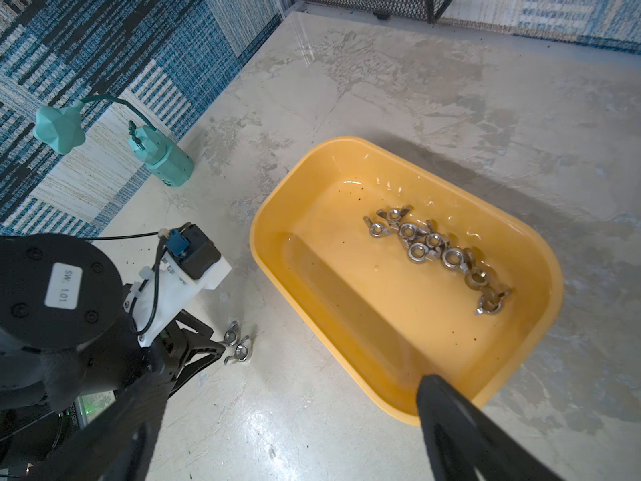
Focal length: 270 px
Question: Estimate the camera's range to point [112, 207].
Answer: 54.7 centimetres

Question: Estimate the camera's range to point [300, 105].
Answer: 44.7 centimetres

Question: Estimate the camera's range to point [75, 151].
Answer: 45.2 centimetres

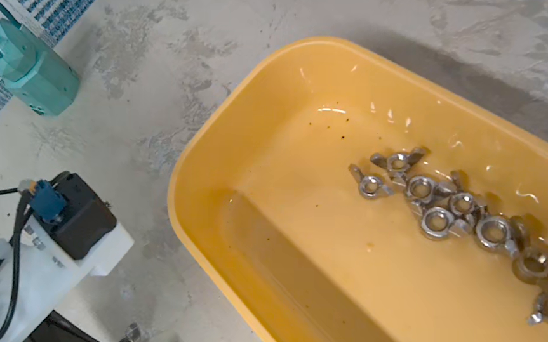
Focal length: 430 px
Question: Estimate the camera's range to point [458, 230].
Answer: 28.3 centimetres

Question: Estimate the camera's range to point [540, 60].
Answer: 32.5 centimetres

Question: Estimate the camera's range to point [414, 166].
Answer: 31.3 centimetres

